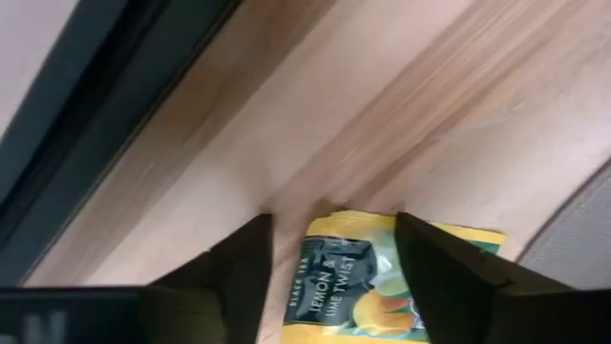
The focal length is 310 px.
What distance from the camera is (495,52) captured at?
6.9cm

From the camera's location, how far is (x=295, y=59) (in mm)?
66

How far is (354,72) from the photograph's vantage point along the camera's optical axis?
2.70 inches

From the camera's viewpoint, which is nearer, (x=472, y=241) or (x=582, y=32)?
(x=582, y=32)

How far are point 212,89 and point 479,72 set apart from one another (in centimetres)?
6.1

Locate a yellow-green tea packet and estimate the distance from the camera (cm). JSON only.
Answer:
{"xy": [355, 286], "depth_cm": 9.7}

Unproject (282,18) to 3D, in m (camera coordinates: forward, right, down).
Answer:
(0.062, -0.005, -0.031)

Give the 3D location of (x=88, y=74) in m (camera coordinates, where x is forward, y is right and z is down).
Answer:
(0.064, -0.046, -0.021)

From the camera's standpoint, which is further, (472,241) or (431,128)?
(472,241)

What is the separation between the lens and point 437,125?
0.077 meters

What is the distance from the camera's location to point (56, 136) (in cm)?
7.0

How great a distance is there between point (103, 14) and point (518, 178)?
0.108 metres

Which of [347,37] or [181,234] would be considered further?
[181,234]

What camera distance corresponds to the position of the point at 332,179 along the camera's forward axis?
0.272 ft

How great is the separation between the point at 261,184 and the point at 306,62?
0.109 feet

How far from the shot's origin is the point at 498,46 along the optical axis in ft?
0.224

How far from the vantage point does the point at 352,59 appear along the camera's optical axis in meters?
0.067
